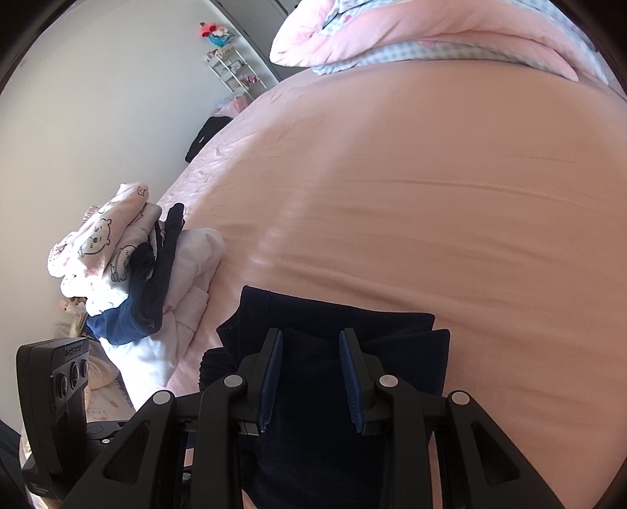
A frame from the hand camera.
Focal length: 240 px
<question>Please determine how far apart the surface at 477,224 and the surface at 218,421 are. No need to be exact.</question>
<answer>190 mm</answer>
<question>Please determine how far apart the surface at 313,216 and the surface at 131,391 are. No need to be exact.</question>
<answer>361 mm</answer>
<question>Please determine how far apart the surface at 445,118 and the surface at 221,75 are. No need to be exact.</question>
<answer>2524 mm</answer>
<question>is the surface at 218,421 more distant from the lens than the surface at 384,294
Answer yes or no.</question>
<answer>no</answer>
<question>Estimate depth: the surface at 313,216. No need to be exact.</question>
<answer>240 mm</answer>
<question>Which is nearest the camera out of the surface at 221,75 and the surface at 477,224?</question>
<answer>the surface at 477,224</answer>
